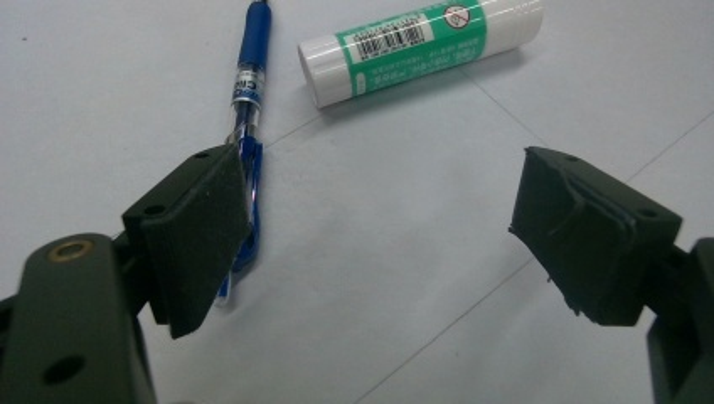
### Find the distance between the spot at pixel (527,96) and the camera. [cm] Round it. Write numbers in words.
fifteen centimetres

### What is the depth value of the spot at pixel (319,184), in cm? Round it. Write numbers in words.
fourteen centimetres

### how about the spot at pixel (95,177), is it farther than 7 centimetres from the camera
yes

### Quick check: how far is the spot at pixel (610,115) from the spot at pixel (319,184), in cm? Round it. Write numbers in words.
twelve centimetres

### How much further from the camera does the spot at pixel (610,115) appear to be than the spot at pixel (243,354), in cm? Round it. Write numbers in words.
three centimetres

### Depth estimate for the spot at pixel (516,260), please. [cm] Round it. Write numbers in words.
twelve centimetres

